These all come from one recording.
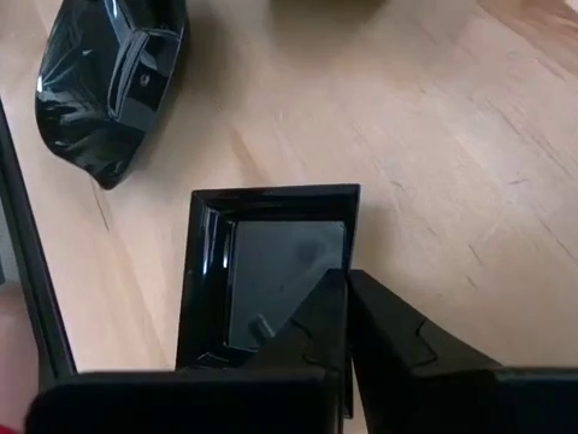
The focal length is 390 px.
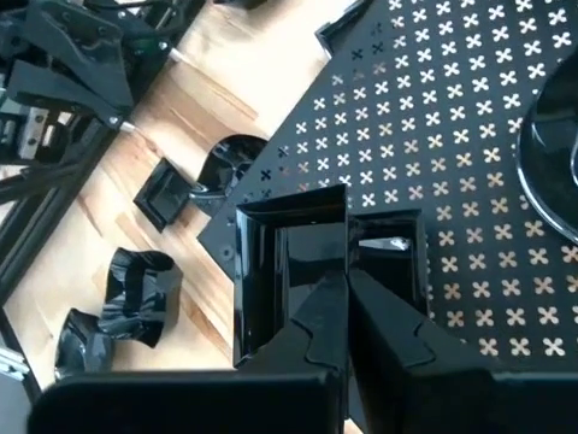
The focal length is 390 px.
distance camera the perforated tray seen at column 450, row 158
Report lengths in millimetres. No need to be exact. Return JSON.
{"value_mm": 172}
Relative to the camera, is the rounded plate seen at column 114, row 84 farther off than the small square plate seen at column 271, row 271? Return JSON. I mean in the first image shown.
{"value": true}
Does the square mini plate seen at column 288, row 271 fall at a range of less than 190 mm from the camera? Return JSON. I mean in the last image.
{"value": true}
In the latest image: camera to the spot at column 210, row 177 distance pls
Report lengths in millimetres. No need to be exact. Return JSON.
{"value_mm": 395}
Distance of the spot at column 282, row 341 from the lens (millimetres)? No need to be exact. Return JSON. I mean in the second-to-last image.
{"value_mm": 66}
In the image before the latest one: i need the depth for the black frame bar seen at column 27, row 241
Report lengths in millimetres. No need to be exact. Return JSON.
{"value_mm": 222}
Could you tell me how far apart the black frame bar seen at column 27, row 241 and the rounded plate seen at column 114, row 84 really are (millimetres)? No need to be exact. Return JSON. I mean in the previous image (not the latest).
{"value_mm": 113}
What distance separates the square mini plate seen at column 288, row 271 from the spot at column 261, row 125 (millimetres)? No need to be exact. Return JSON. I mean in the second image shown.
{"value_mm": 289}
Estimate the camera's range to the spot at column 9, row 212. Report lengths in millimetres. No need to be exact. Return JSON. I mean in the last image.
{"value_mm": 578}
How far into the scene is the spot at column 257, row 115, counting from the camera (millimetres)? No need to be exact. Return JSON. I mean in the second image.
{"value_mm": 413}
